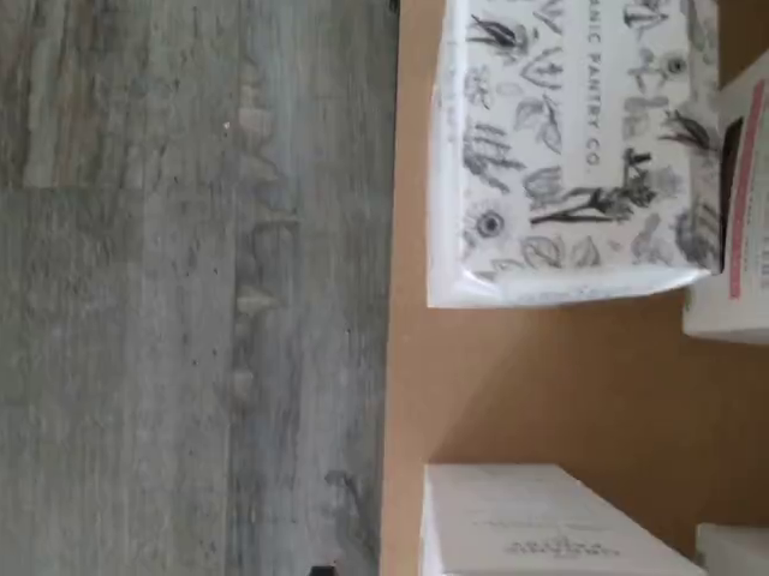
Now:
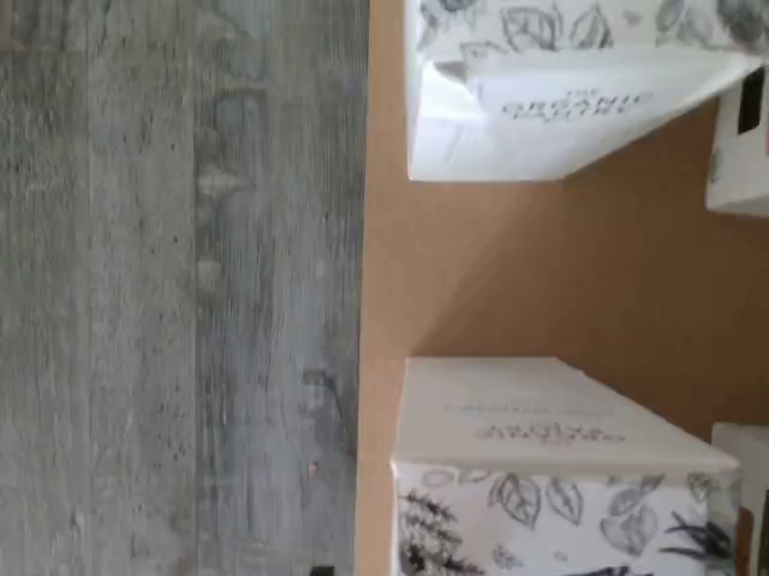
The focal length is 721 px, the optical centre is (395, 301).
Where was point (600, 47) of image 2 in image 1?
[592, 265]
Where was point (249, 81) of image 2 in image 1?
[284, 214]
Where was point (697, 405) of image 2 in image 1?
[684, 508]
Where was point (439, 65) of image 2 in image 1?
[475, 272]
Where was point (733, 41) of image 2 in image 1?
[688, 261]
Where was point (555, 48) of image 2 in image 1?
[560, 266]
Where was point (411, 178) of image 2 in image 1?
[429, 305]
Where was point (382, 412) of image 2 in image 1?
[404, 514]
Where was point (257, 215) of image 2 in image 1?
[288, 330]
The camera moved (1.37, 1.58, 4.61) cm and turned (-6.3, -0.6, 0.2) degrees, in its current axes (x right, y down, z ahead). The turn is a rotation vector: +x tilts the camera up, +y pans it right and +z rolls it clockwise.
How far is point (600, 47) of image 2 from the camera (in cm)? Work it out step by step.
Match in image 1: (592, 265)
Lens distortion: small
With the camera's turn undone = (592, 265) rotated by (6.3, 0.6, -0.2) degrees = (602, 184)
Disparity in y = 184 - 47 = 137 px
Pixels from centre = 184 - 301 = -117 px
Depth = (focal length * move down - pixels from centre * move ahead) / disparity = (721 * 1.58 - (-117) * 4.61) / 137 = (1139.18 - (-539.37)) / 137 = 1678.55 / 137 = 12.3 cm
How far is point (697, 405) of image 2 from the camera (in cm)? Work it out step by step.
Match in image 1: (684, 508)
Lens distortion: small
With the camera's turn undone = (684, 508) rotated by (6.3, 0.6, -0.2) degrees = (686, 424)
Disparity in y = 424 - 405 = 19 px
Pixels from centre = 424 - 301 = 123 px
Depth = (focal length * move down - pixels from centre * move ahead) / disparity = (721 * 1.58 - 123 * 4.61) / 19 = (1139.18 - 567.03) / 19 = 572.15 / 19 = 30.1 cm
